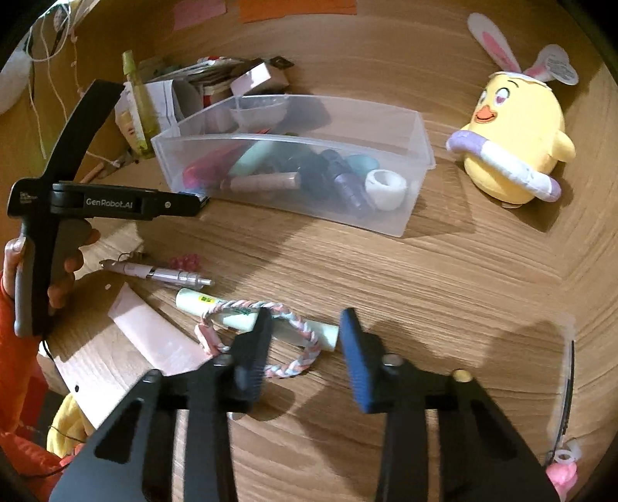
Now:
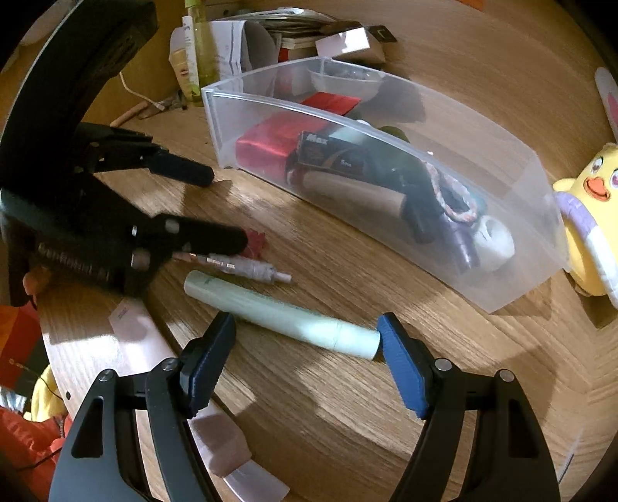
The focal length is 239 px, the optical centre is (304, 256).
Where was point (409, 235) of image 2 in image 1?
[308, 197]
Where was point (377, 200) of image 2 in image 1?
[278, 180]
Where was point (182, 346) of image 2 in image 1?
[165, 311]
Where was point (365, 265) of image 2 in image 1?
[285, 228]
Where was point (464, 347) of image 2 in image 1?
[380, 263]
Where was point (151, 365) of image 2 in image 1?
[143, 328]
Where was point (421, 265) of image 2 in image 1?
[328, 217]
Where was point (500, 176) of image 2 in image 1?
[395, 142]
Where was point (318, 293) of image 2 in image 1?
[253, 253]
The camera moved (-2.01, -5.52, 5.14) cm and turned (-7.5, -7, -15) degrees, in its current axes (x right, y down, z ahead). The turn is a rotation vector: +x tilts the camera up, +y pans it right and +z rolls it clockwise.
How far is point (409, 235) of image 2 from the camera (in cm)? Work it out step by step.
Same point in image 1: (308, 197)
Lens distortion: too large to triangulate
Depth by eye ≈ 13.1 cm
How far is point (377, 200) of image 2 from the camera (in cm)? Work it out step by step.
Same point in image 1: (278, 180)
Lens distortion: small
With the camera's turn undone = (278, 180) rotated by (7.5, 7, 15) degrees = (332, 144)
Disparity in y = 144 - 200 = -56 px
Pixels from centre = 144 - 256 = -112 px
Depth = (focal length × move down - pixels from centre × move ahead) / disparity = (239 × (-5.52) - (-112) × 5.14) / (-56) = (-1319.28 - (-575.68)) / (-56) = -743.6 / (-56) = 13.3 cm
